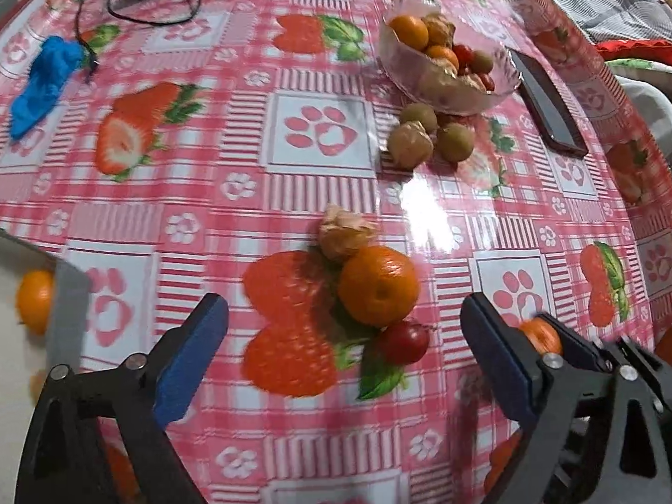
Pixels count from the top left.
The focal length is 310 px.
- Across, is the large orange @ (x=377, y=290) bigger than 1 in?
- Yes.
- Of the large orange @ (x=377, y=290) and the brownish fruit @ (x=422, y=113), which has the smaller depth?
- The large orange.
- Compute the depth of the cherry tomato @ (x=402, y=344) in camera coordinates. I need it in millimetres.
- 130 mm.
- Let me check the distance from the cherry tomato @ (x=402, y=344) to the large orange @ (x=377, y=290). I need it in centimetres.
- 3.0 cm.
